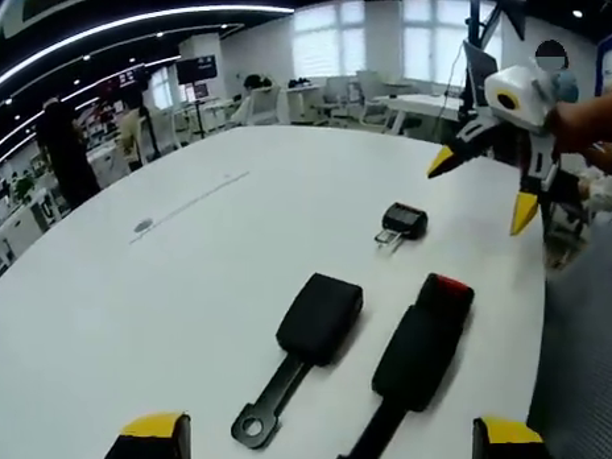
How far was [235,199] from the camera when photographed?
0.463 meters

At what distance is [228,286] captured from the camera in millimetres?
288

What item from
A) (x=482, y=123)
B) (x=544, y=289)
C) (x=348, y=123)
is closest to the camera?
(x=544, y=289)

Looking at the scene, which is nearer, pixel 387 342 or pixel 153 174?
pixel 387 342

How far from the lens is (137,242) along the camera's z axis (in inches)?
15.58

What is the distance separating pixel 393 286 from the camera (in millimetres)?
264

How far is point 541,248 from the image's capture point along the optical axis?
293mm

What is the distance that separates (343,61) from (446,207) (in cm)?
388.9

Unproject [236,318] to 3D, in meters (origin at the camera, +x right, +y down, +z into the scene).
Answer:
(-0.067, 0.082, 0.250)

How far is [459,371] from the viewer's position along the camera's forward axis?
178 mm

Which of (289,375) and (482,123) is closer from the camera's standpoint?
(289,375)

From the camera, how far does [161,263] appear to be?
1.115 feet

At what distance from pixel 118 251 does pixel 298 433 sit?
39.6cm

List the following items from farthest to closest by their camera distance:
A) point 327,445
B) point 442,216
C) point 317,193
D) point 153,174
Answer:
point 153,174 → point 317,193 → point 442,216 → point 327,445

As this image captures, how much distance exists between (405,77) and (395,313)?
12.759 feet

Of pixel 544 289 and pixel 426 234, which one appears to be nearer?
pixel 544 289

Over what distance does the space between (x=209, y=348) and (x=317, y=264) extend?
5.69 inches

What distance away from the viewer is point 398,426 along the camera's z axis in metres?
0.150

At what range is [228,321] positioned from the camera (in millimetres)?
249

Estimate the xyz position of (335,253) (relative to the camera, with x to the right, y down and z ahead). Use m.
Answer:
(0.034, 0.028, 0.316)

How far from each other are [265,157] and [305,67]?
376.1 centimetres

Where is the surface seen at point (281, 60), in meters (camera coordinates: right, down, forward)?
(-0.411, -2.615, 3.699)

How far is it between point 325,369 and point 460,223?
0.282 metres
